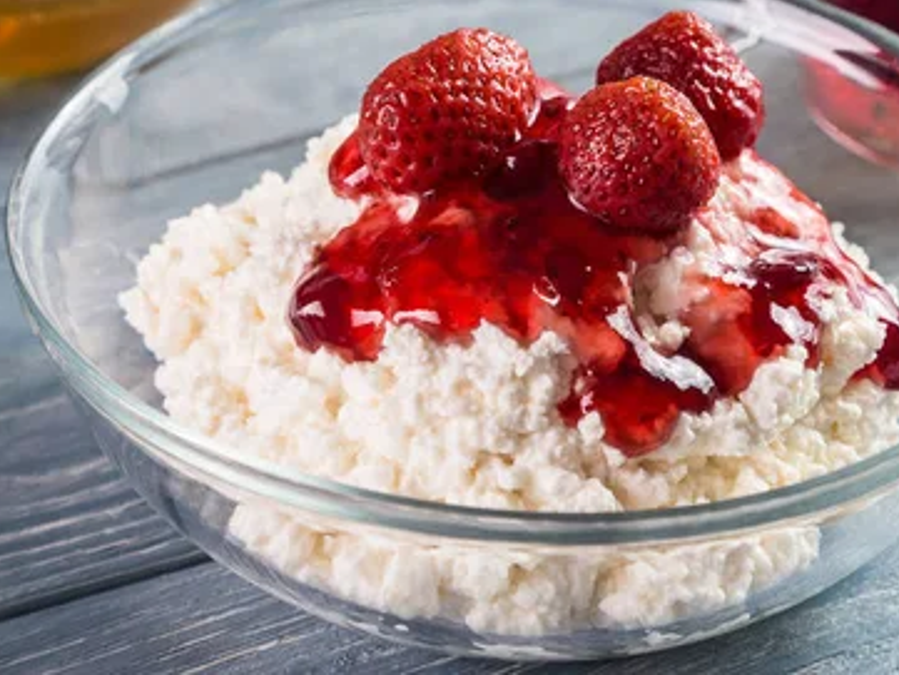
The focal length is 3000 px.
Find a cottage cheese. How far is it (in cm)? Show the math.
Pixel: (489, 419)
Opposite edges: (130, 322), (892, 442)
Size in the image = √((892 - 130)² + (442 - 322)²) = 771 px
Real size ≈ 11.5 cm
Distance from the camera = focal length · real size / size in the image = 3000 · 11.5 / 771 = 44.7 cm
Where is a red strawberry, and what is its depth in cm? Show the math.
Pixel: (447, 110)
Opposite edges: (369, 168), (526, 53)
Size in the image = √((526 - 369)² + (168 - 53)²) = 195 px
Real size ≈ 3.0 cm
Distance from the camera = focal length · real size / size in the image = 3000 · 3.0 / 195 = 46.2 cm
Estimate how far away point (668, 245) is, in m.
0.459
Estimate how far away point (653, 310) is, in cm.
45.6
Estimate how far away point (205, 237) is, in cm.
48.5
